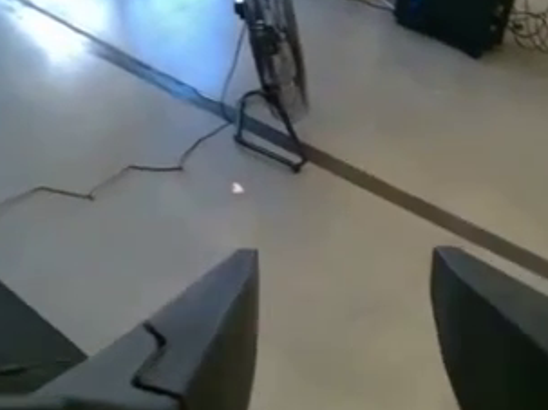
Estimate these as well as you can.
From the lens, the point at (404,309) is about 1.52 meters away.
From the lens, the point at (60,85) is about 2.16 meters away.
From the lens, the point at (13,73) is about 2.20 meters away.
From the lens, the point at (151,44) is about 2.40 meters away.
From the lens, the point at (409,24) is about 2.64 meters away.
From the lens, the point at (226,210) is about 1.74 meters away.
